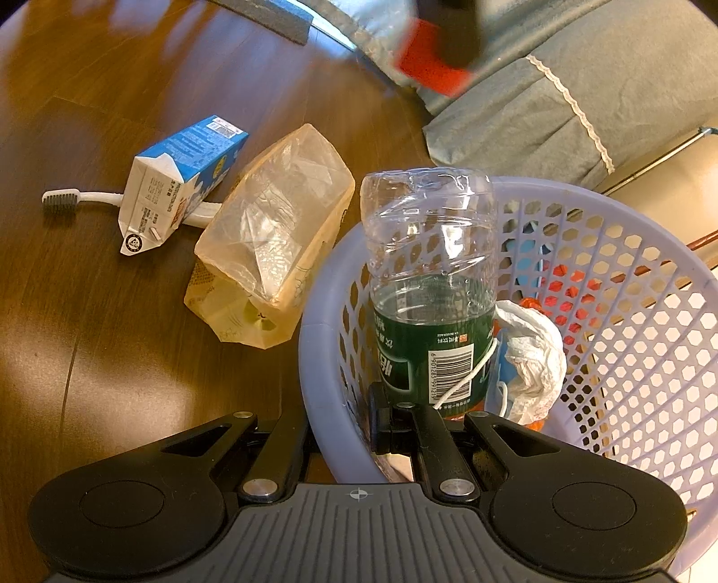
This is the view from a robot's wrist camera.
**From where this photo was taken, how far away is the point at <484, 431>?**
0.071 meters

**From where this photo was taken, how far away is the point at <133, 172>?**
0.156 meters

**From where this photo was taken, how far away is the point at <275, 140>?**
0.339 meters

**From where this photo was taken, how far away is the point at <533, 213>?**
0.195 meters

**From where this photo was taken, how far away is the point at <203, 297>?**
0.206 meters

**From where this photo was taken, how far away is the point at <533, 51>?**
0.536 meters

